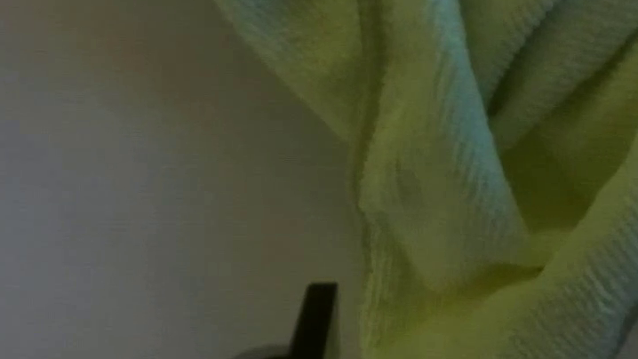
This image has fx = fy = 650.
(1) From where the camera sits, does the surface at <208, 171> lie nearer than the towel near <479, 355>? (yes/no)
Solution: no
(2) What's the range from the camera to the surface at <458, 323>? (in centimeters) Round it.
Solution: I'd say 17 centimeters.
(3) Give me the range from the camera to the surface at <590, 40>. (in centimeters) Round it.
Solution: Around 14 centimeters.
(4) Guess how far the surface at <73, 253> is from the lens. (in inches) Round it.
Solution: It's about 8 inches away.
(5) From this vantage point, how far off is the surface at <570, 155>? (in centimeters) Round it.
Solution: I'd say 15 centimeters.
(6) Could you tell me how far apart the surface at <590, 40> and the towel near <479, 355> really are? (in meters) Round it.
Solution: Best guess: 0.08 meters.
